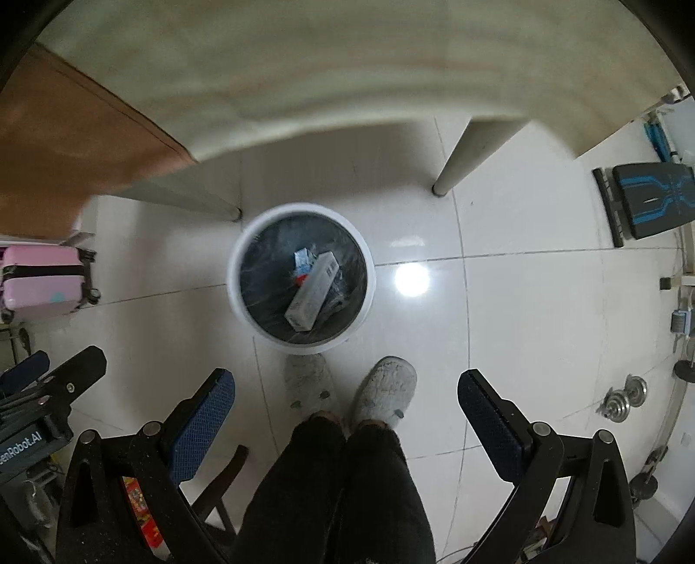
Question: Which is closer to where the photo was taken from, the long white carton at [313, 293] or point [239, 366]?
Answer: The long white carton at [313, 293]

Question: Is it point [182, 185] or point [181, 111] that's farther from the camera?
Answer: Point [182, 185]

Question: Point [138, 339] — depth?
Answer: 73.7 cm

